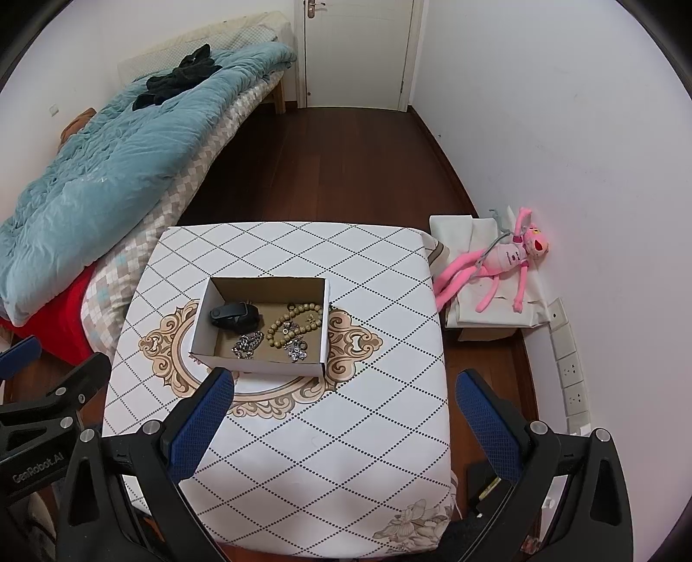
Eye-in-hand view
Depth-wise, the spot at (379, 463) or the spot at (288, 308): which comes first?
the spot at (379, 463)

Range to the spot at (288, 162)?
around 1.369 m

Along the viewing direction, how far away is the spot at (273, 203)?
around 1.181 m

